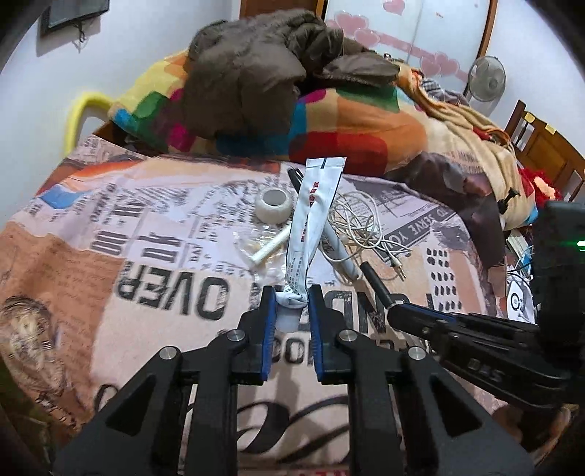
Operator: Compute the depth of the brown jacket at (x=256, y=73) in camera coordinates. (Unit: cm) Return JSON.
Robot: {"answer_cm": 22.6}
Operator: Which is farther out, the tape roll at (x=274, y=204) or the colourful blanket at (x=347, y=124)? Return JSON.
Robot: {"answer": "colourful blanket"}
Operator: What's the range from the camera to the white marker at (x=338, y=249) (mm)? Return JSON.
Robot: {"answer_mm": 211}
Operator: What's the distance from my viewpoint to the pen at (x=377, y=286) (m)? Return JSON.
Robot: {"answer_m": 0.179}
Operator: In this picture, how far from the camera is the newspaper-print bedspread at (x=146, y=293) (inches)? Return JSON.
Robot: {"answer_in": 6.8}
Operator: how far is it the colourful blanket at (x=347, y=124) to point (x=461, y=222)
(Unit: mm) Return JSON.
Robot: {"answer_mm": 258}
